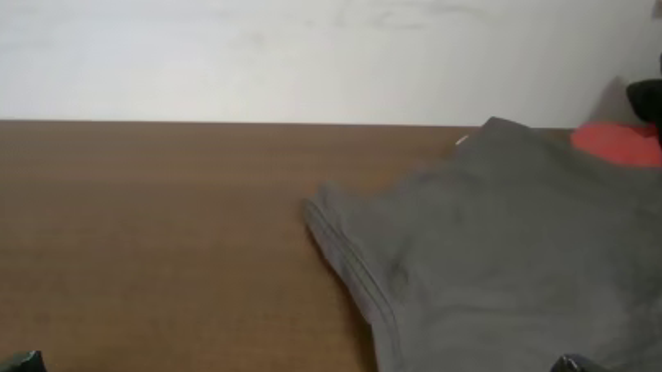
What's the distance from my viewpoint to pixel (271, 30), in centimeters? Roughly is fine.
58 cm.
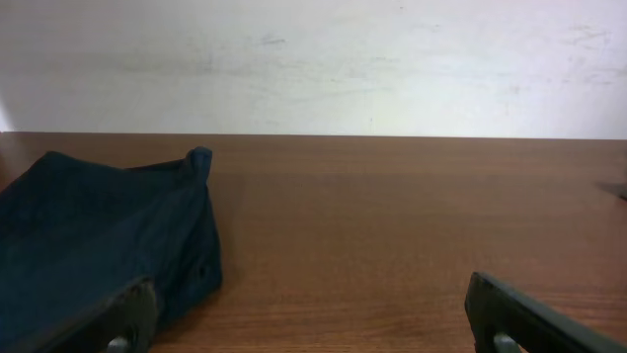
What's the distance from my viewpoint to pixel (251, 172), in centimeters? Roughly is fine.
49 cm.
